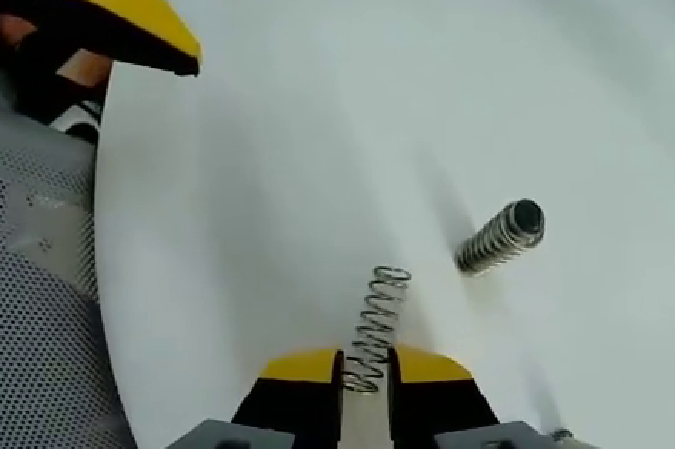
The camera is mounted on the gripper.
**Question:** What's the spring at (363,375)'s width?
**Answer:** 1.5 centimeters

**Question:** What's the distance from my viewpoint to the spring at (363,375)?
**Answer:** 11.9 centimeters

